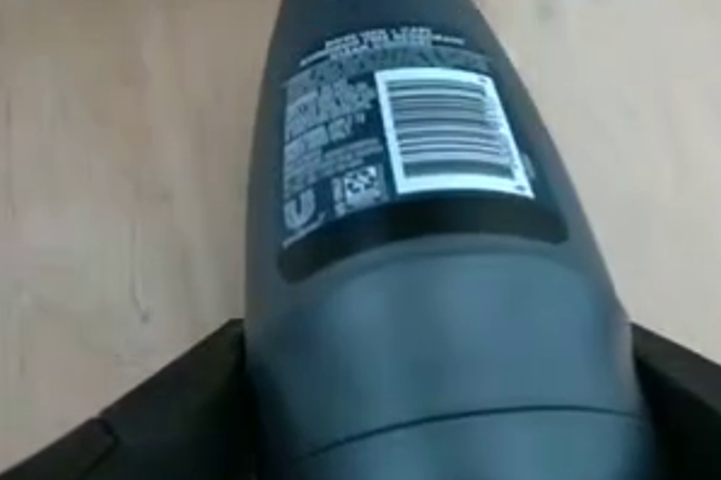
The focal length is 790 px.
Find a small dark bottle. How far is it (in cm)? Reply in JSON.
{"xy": [403, 141], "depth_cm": 9.0}
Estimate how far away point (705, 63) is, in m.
0.165
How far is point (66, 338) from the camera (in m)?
0.116
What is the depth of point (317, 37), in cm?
10.7
